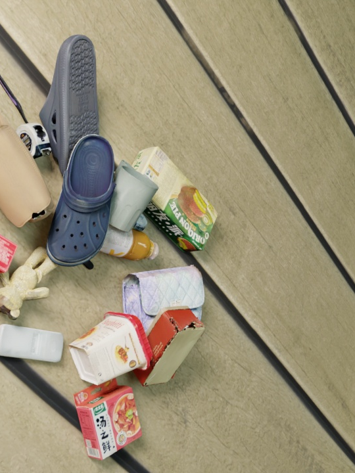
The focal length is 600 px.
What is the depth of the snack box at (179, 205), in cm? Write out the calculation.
Edge pixels: (133, 159), (207, 240)
Real size ≈ 24.3 cm
Size in pixels = √((207 − 133)² + (240 − 159)²) = 110 px
Depth = focal length × real size ÷ size in pixels = 600 × 24.3 ÷ 110 = 132.5 cm
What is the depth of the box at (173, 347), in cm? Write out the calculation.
Edge pixels: (190, 309), (140, 382)
Real size ≈ 17.7 cm
Size in pixels = √((190 − 140)² + (382 − 309)²) = 88 px
Depth = focal length × real size ÷ size in pixels = 600 × 17.7 ÷ 88 = 120.7 cm
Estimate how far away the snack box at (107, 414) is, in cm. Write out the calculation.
Edge pixels: (92, 385), (109, 456)
Real size ≈ 14.3 cm
Size in pixels = √((109 − 92)² + (456 − 385)²) = 73 px
Depth = focal length × real size ÷ size in pixels = 600 × 14.3 ÷ 73 = 117.5 cm
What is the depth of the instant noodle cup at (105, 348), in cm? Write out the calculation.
Edge pixels: (72, 358), (145, 333)
Real size ≈ 14.8 cm
Size in pixels = √((145 − 72)² + (358 − 333)²) = 77 px
Depth = focal length × real size ÷ size in pixels = 600 × 14.8 ÷ 77 = 115.3 cm
